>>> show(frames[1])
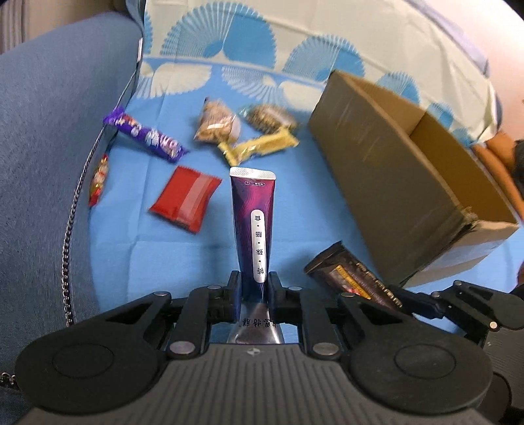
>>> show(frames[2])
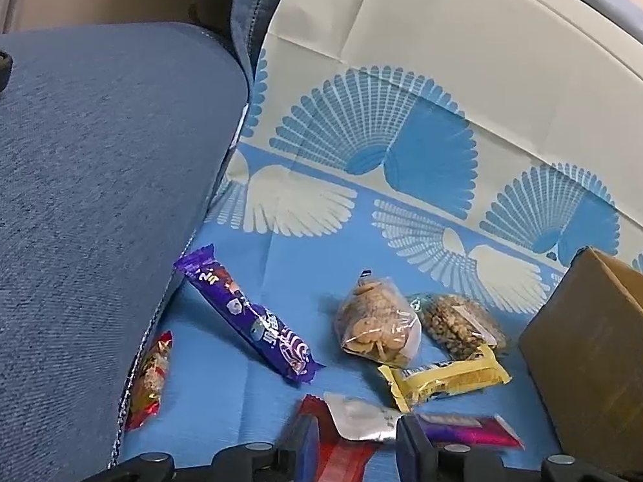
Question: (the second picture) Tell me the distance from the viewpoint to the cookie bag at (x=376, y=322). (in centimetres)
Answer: 34.7

